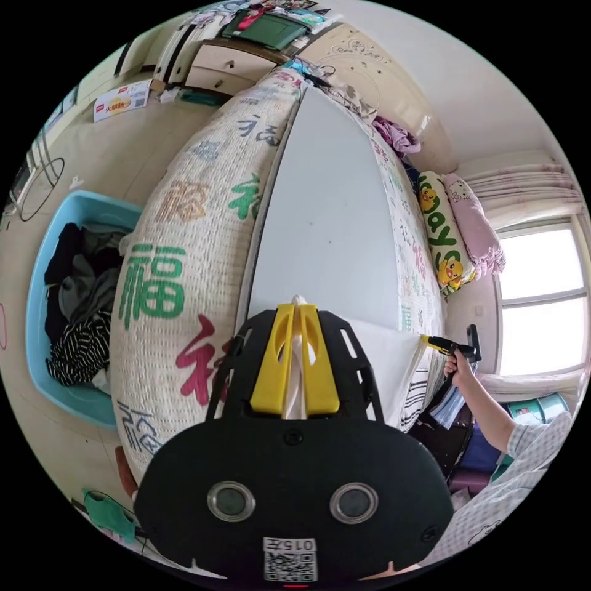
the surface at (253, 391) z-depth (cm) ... 6.5
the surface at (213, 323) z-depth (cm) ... 17.8
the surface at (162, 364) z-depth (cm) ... 13.9
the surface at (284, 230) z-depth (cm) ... 22.9
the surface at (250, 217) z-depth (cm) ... 21.8
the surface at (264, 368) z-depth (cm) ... 7.6
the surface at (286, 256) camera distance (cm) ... 22.6
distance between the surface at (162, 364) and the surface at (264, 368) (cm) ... 14.4
